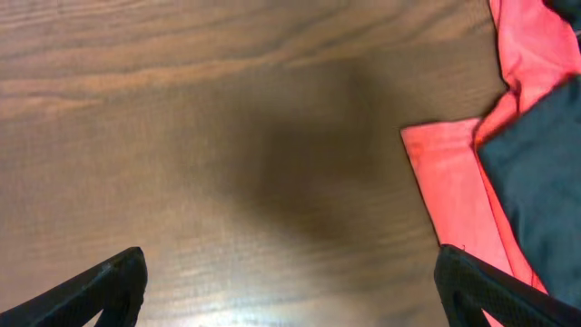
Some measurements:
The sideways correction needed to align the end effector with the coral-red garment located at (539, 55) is 180 mm right.
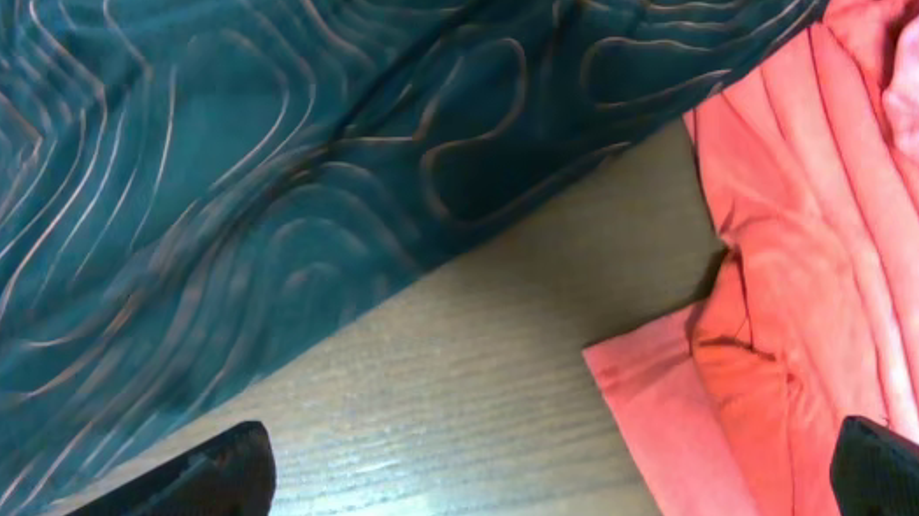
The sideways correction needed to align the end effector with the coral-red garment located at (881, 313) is 155 mm right.
